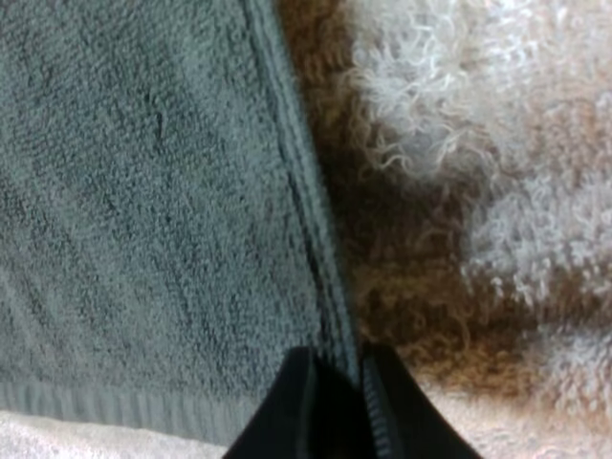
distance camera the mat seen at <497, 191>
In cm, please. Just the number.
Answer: 11.3
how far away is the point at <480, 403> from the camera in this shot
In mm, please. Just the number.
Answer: 132
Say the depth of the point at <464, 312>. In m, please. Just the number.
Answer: 0.125
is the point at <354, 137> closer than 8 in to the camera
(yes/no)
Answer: yes
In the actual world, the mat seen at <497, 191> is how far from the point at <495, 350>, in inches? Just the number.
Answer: 1.4
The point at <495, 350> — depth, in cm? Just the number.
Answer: 12.6
